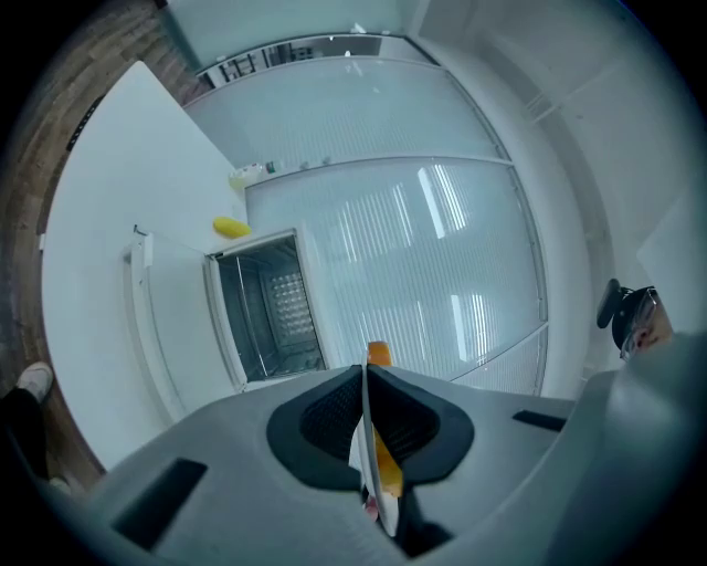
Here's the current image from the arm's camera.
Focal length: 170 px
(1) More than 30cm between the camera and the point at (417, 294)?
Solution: yes
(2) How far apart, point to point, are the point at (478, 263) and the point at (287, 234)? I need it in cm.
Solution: about 80.5cm
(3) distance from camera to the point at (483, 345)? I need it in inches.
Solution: about 27.1in
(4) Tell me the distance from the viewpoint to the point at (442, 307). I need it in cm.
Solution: about 66.5cm
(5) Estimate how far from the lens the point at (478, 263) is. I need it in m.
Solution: about 0.688m
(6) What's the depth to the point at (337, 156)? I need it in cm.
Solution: about 61.8cm
